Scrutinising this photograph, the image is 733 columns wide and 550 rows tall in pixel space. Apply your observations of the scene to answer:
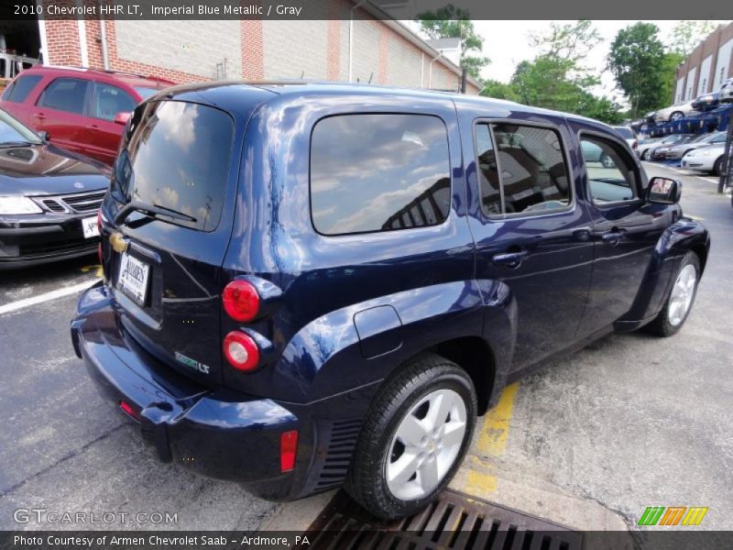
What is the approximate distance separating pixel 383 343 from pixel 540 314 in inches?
47.1

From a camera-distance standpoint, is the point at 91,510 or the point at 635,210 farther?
the point at 635,210

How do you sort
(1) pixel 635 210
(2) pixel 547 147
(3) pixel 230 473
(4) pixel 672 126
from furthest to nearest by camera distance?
(4) pixel 672 126 > (1) pixel 635 210 > (2) pixel 547 147 > (3) pixel 230 473

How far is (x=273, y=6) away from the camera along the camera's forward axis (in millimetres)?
16500

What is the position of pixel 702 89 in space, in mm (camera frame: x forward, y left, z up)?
(47562, -31049, 17156)

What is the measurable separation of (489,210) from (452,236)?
1.04 feet

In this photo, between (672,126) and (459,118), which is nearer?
(459,118)

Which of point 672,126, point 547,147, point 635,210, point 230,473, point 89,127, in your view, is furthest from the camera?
point 672,126

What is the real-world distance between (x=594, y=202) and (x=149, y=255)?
7.99 ft

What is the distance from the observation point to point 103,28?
10531 mm

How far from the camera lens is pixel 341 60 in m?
21.6

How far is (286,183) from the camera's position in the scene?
5.85 feet

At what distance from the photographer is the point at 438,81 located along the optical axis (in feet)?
113

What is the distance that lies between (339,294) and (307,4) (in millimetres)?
19368

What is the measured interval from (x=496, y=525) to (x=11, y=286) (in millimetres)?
4706

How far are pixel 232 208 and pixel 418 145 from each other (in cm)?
85

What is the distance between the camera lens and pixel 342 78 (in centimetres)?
2195

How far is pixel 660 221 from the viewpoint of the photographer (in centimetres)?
362

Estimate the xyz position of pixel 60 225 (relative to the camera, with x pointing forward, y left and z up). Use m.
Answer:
(4.64, 2.76, 0.45)

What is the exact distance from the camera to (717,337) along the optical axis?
4387mm

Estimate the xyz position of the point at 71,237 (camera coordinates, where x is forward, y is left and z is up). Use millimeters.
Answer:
(4750, 2720, 343)

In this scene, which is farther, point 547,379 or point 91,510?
point 547,379

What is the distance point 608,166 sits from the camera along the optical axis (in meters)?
3.54
